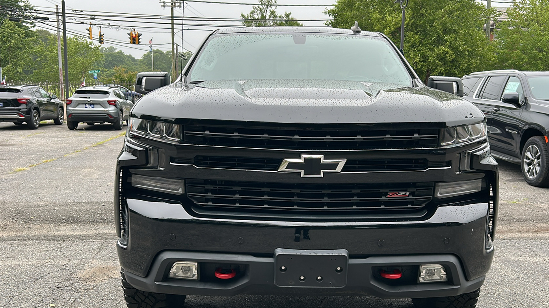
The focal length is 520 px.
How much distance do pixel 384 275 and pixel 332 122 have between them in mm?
766

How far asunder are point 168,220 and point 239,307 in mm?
1180

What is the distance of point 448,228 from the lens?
95.0 inches

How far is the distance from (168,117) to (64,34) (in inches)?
1247

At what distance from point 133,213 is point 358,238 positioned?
3.50ft

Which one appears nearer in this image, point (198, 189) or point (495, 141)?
point (198, 189)

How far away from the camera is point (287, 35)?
13.9 feet

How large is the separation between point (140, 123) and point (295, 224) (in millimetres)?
921

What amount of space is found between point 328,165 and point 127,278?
117 centimetres

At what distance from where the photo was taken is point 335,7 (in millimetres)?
47930

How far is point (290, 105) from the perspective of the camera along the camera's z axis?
2468 mm

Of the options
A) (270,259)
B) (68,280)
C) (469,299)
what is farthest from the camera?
(68,280)

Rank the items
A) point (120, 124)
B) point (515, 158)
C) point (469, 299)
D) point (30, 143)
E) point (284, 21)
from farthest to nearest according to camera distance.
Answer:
point (284, 21)
point (120, 124)
point (30, 143)
point (515, 158)
point (469, 299)

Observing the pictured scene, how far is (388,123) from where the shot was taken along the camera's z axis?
2.40 meters

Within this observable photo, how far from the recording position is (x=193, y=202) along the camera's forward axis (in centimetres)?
249

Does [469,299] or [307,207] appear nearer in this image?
[307,207]

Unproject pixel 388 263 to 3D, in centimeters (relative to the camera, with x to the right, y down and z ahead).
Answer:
(52, 50, 238)

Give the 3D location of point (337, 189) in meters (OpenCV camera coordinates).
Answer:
(0.30, 0.16, 2.45)

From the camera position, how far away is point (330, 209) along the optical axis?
2.45 meters

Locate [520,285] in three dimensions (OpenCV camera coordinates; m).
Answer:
(1.81, 0.97, 3.78)

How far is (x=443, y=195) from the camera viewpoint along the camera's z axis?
2.46 metres

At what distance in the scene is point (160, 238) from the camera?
2.45 m

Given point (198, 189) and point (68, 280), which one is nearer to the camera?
point (198, 189)
